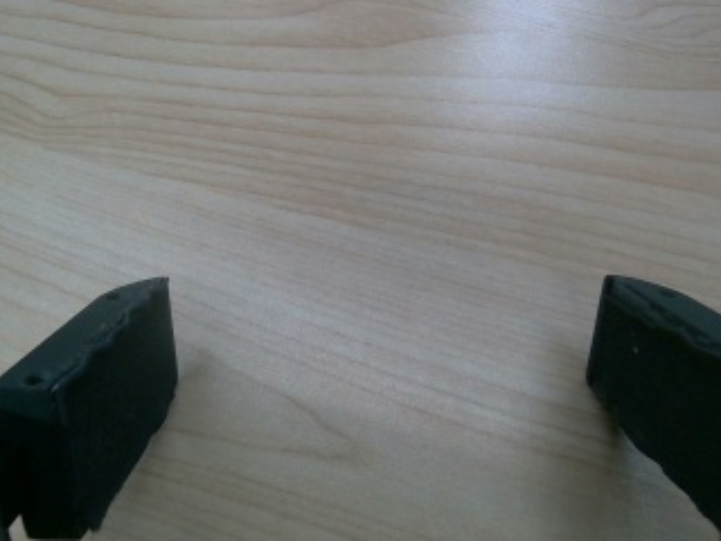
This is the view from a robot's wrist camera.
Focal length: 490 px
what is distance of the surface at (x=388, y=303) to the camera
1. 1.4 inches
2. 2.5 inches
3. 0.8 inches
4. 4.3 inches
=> 4. 4.3 inches
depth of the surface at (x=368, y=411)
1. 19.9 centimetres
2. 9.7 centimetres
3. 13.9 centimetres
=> 2. 9.7 centimetres
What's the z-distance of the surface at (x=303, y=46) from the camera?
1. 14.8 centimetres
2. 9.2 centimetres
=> 1. 14.8 centimetres
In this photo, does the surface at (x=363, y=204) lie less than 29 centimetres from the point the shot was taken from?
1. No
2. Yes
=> 2. Yes
